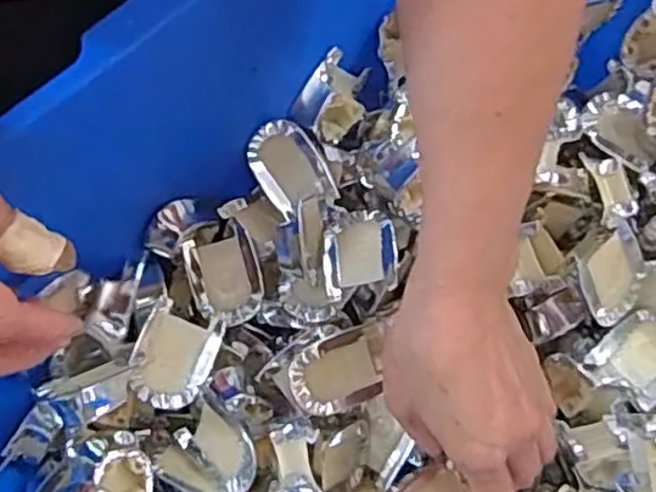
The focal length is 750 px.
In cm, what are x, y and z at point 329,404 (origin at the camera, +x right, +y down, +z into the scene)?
(0.1, 8.5, 40.2)

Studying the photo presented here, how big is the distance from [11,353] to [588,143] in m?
0.312

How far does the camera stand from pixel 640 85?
43.4 cm

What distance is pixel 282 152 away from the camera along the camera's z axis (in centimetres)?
42.5

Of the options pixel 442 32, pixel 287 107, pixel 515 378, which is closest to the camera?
pixel 442 32

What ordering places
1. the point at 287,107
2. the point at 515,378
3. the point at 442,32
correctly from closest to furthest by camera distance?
the point at 442,32, the point at 515,378, the point at 287,107

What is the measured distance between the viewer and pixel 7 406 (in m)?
0.391

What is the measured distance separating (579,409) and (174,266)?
234 millimetres

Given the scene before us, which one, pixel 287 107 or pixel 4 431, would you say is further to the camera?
pixel 287 107

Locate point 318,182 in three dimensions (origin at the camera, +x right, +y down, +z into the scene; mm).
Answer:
(-6, -36, 419)

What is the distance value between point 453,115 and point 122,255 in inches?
8.19

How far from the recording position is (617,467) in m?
0.400

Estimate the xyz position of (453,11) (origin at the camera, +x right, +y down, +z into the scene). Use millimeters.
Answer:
(47, -89, 286)

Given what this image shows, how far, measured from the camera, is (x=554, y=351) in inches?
16.18

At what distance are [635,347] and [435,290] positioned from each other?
0.472ft

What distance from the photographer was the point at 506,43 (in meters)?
0.276

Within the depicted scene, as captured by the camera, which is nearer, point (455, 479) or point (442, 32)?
point (442, 32)

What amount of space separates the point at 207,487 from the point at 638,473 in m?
0.215

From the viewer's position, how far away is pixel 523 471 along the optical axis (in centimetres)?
36.5

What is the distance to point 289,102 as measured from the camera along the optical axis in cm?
42.7

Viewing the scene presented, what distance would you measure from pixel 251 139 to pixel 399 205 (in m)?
0.092

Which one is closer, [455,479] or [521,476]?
[521,476]

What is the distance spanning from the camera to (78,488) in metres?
0.346
